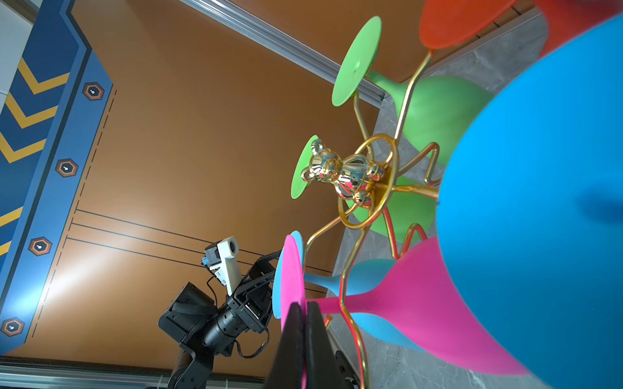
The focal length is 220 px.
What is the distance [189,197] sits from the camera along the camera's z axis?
0.649 metres

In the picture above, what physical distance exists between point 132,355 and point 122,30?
0.846m

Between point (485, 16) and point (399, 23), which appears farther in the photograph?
point (399, 23)

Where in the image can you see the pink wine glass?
(414,292)

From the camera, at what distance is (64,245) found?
568 mm

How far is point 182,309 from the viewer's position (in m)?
0.359

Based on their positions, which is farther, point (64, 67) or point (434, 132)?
point (64, 67)

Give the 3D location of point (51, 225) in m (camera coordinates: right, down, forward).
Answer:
(-0.647, 0.089, 0.557)

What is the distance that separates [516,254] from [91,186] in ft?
2.660

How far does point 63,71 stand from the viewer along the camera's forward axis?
0.551 m

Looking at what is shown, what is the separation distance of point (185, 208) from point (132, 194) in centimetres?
13.6

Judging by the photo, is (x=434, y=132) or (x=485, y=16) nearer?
(x=485, y=16)

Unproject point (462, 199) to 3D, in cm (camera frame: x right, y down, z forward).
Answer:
(5.0, 0.3, 6.9)

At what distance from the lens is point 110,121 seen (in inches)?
23.04

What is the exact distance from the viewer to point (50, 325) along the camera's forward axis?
1.858 feet

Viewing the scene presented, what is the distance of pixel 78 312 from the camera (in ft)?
1.911

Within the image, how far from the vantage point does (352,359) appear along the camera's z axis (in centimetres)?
52.1

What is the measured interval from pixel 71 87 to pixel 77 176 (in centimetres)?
21.3
